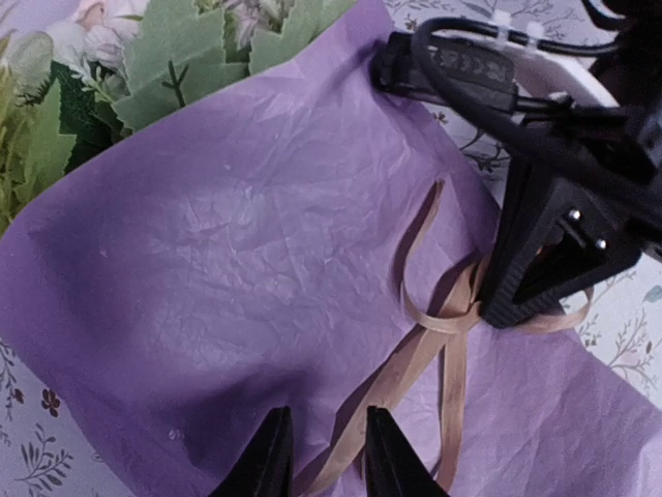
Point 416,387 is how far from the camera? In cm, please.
14.7 cm
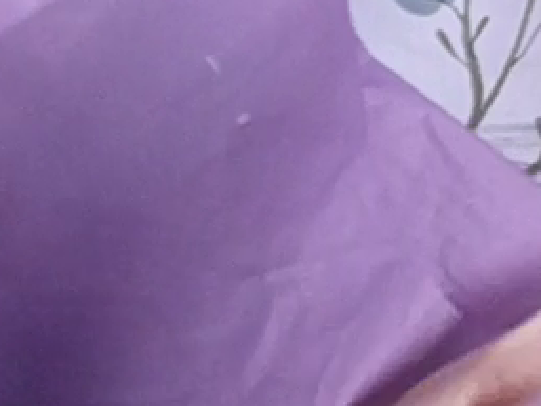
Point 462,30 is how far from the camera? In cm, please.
15.3 cm
